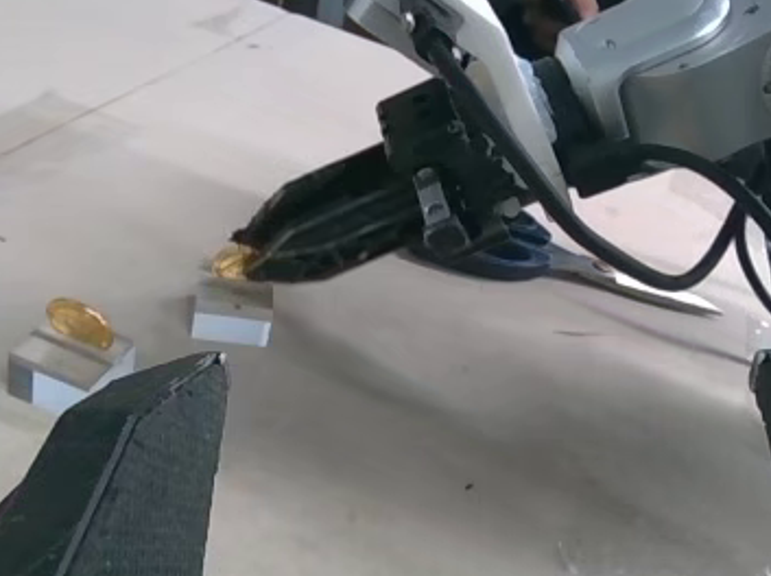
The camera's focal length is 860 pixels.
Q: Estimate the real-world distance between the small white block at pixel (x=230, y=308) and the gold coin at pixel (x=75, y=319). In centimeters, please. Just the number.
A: 6.2
